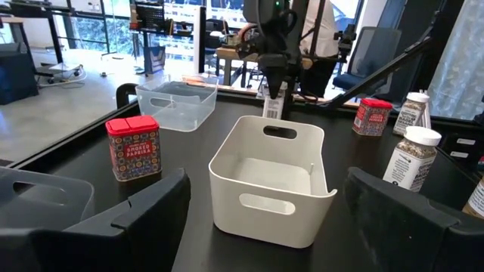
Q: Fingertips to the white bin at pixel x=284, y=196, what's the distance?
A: 16.3 centimetres
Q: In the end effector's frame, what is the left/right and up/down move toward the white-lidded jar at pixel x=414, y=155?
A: 24.8 centimetres to the right / 9.5 centimetres down
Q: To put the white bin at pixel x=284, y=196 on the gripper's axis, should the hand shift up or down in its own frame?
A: down
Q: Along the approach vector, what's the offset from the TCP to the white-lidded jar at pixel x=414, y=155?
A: 24.3 centimetres
